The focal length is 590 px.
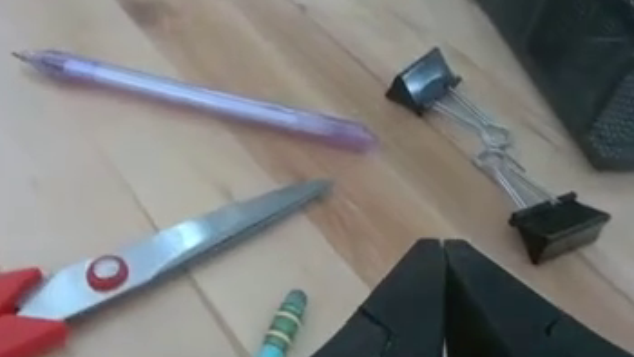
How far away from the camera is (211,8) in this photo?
28.8 centimetres

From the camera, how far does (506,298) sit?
77mm

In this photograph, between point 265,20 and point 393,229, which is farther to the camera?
point 265,20

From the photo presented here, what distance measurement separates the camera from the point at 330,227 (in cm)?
20.9

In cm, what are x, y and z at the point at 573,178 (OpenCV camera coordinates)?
(11.1, 0.0, 24.4)

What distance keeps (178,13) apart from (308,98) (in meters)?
0.08

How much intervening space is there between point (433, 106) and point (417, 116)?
1.0cm

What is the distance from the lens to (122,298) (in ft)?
0.59

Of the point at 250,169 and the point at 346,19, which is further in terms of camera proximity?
the point at 346,19

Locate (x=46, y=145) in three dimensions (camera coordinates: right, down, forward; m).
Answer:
(-0.093, -0.012, 0.216)

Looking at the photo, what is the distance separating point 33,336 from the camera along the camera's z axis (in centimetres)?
16.1

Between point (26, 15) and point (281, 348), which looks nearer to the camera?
point (281, 348)

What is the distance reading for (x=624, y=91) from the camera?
229 millimetres

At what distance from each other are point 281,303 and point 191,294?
0.03m

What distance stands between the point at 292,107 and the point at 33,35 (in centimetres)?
11.1

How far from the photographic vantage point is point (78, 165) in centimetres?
21.2

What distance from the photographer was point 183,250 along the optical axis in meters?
0.19
